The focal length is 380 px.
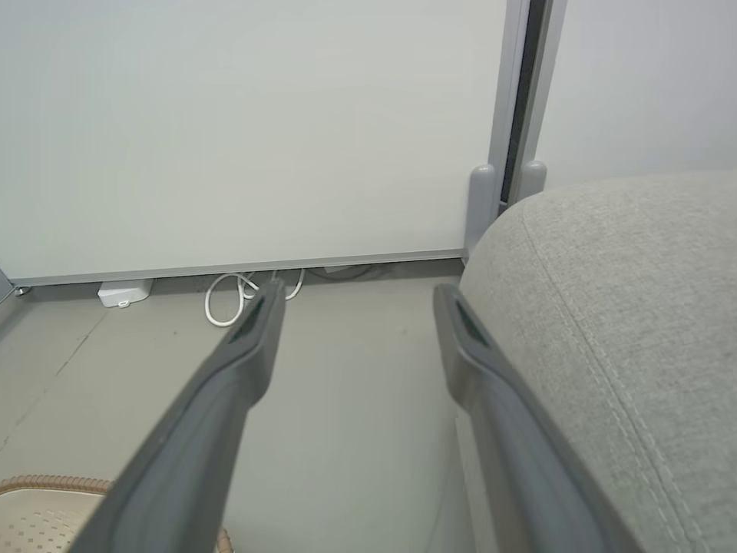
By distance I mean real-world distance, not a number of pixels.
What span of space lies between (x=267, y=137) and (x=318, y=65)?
0.13 metres

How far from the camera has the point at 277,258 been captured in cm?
71.1

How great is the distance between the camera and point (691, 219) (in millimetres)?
240

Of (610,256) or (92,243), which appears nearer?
(610,256)

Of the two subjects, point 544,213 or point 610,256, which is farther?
point 544,213

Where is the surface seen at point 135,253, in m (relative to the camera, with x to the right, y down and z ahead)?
(-0.441, -0.044, 0.694)

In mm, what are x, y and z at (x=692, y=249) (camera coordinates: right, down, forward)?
(188, -16, 216)

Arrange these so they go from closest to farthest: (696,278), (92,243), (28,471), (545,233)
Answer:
(696,278)
(545,233)
(28,471)
(92,243)

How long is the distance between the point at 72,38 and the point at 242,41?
0.23 metres

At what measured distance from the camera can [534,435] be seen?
6.5cm

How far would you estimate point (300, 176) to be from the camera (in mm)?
606

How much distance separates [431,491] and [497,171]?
48.1 centimetres

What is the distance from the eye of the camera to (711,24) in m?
0.47

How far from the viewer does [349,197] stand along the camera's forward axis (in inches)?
24.90

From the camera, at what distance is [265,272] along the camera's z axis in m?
0.81

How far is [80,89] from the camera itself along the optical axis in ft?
1.68

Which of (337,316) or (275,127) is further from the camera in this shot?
(337,316)

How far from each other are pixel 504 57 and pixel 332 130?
257 millimetres

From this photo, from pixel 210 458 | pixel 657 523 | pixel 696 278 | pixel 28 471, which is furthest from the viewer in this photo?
pixel 28 471

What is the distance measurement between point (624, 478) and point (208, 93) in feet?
1.98

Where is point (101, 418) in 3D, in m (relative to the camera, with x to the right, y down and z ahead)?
(-0.411, 0.218, 0.559)

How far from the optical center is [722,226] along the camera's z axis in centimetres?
22.7

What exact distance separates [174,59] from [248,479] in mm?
568
